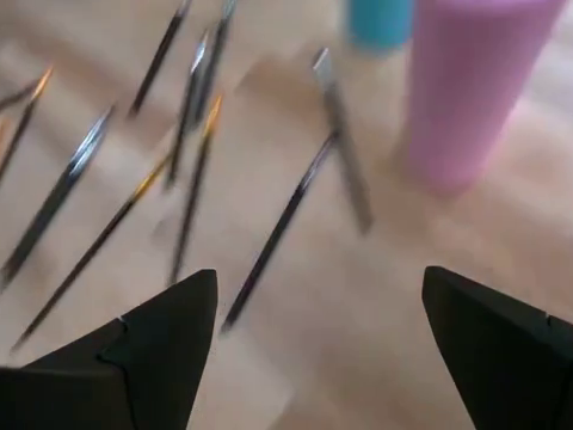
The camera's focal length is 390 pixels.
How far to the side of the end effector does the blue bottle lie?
right by 0.048 m
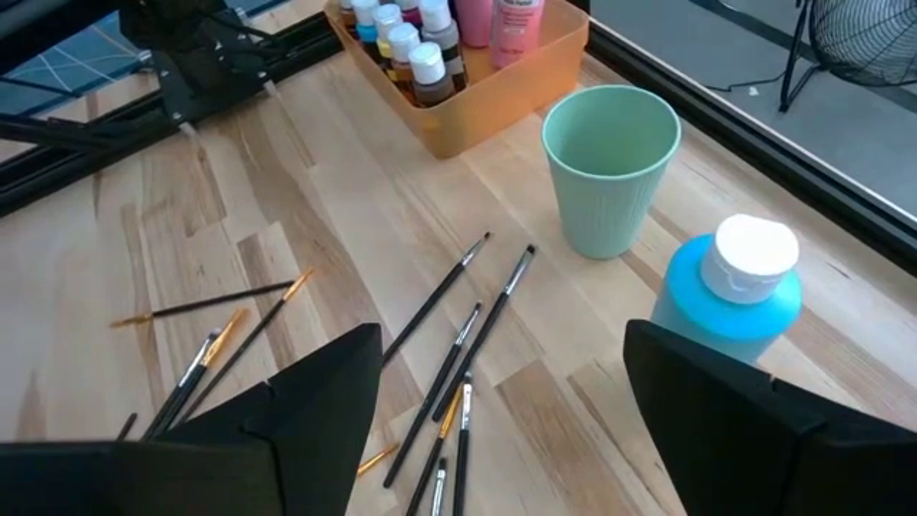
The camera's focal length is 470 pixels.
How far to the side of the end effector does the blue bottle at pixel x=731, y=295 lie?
right by 0.089 m
